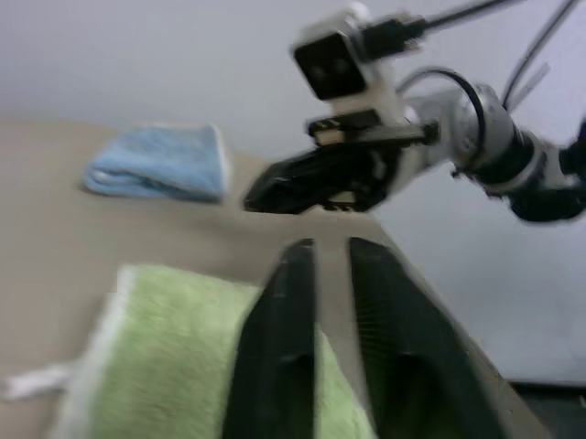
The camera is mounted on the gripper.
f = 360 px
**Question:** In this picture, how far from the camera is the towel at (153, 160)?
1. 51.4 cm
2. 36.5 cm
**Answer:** 2

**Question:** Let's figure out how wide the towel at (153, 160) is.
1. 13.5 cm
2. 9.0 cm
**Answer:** 1

